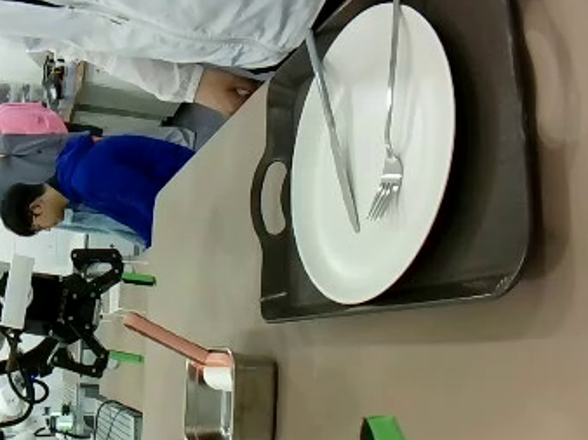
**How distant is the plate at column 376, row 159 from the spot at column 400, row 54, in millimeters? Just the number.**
91

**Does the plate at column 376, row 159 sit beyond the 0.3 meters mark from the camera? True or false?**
true

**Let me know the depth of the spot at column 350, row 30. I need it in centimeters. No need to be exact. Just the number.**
57

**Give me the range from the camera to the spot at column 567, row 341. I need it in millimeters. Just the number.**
342

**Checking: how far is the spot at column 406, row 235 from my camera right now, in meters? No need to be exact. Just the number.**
0.48

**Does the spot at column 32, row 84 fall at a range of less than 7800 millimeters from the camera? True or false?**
true

